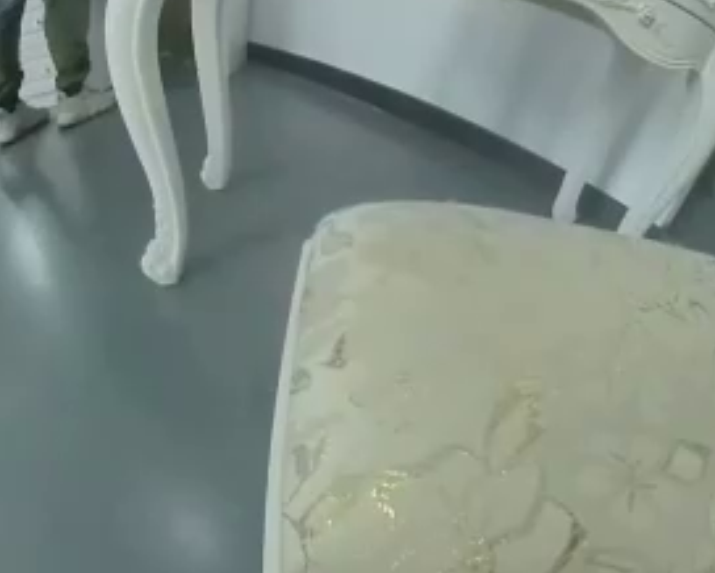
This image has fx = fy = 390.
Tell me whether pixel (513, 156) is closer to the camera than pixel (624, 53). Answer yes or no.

No

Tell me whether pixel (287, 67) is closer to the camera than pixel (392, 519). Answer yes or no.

No

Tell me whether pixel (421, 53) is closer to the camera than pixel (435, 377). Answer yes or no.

No

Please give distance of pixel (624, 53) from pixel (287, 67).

About 5.3ft

